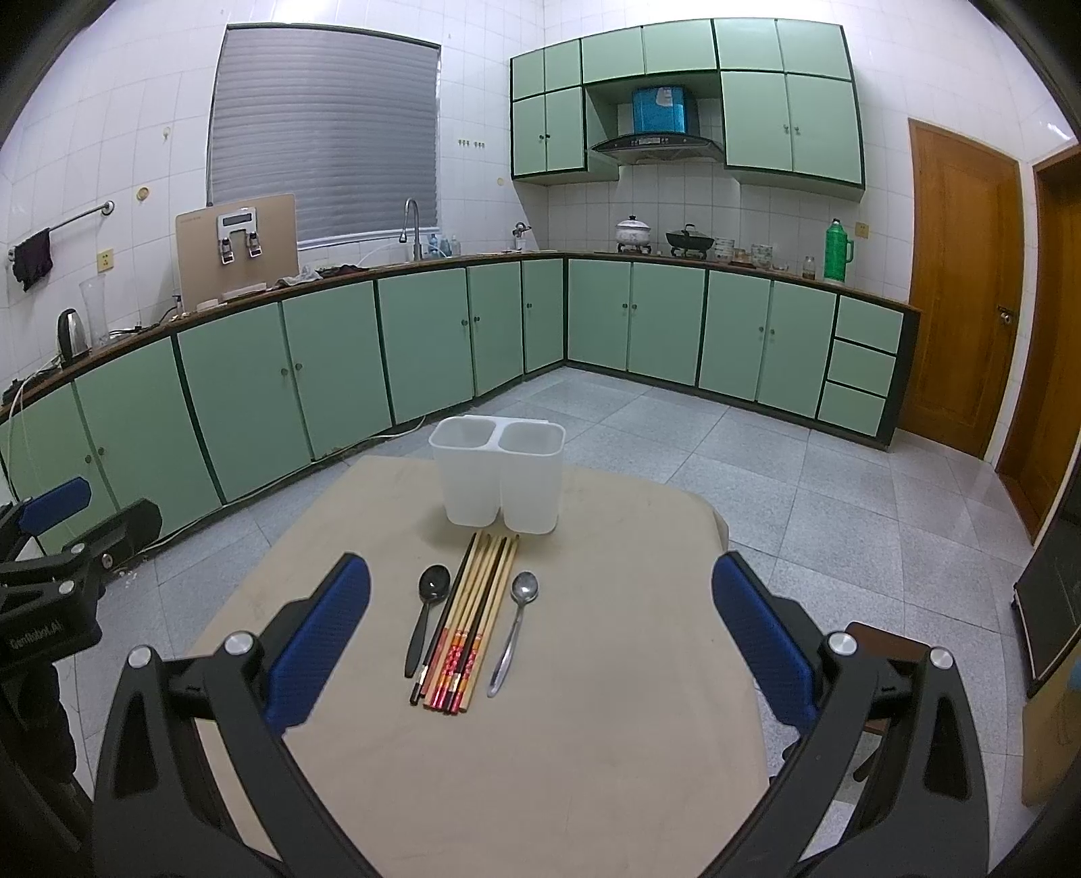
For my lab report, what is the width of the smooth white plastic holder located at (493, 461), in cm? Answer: 14.0 centimeters
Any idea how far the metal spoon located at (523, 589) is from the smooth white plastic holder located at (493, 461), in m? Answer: 0.143 meters
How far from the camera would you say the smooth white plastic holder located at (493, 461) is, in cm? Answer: 45.4 centimeters
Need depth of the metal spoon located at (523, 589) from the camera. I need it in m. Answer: 0.416 meters
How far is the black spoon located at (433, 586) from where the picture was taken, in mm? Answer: 411 millimeters
